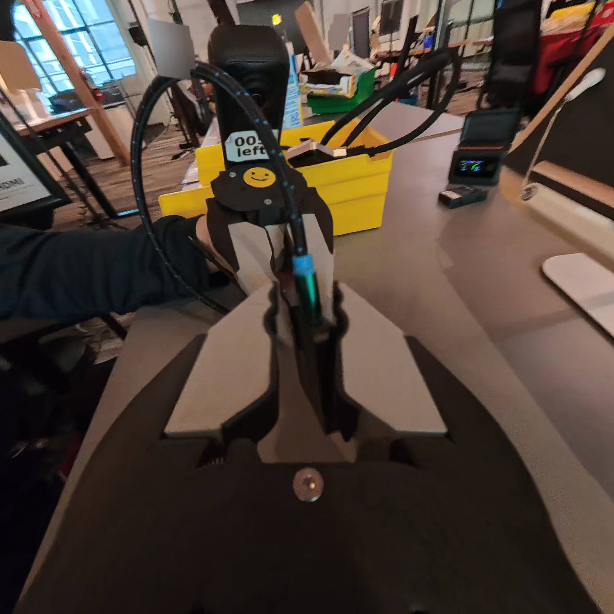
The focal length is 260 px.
> Is the separation between the surface at x=421, y=184 and the camera under 23 inches?
A) No
B) Yes
B) Yes
> Between the surface at x=516, y=96 and the surface at x=421, y=184, what's the distance?
A) 89 inches
B) 20 inches
C) 42 inches
D) 191 inches
A) 89 inches
> Is the camera closer to the surface at x=602, y=171 than to the surface at x=304, y=34?
A) No
B) Yes
B) Yes
> Is the surface at x=516, y=96 located more distant from the camera compared to the surface at x=240, y=470?
A) Yes
B) No
A) Yes
> is the surface at x=495, y=217 closer than 20 inches to the camera
A) No
B) Yes
B) Yes
> depth of the surface at x=173, y=238
A) 11 inches
B) 2 inches
C) 6 inches
D) 4 inches
A) 11 inches
